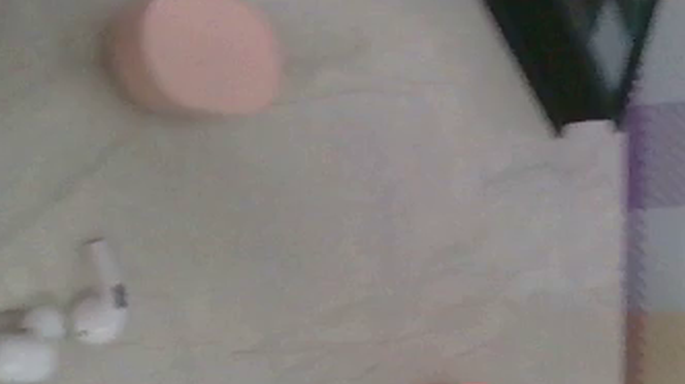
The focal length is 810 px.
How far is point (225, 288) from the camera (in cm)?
30.8
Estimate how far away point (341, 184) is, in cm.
35.9
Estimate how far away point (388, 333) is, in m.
0.388
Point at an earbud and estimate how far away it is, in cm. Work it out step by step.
Location: (102, 312)
Edges: (99, 240), (99, 343)
Apparent size = 343 − 240 = 103 px
Actual size ≈ 3.3 cm
Depth = focal length × actual size ÷ apparent size = 810 × 3.3 ÷ 103 = 26.0 cm
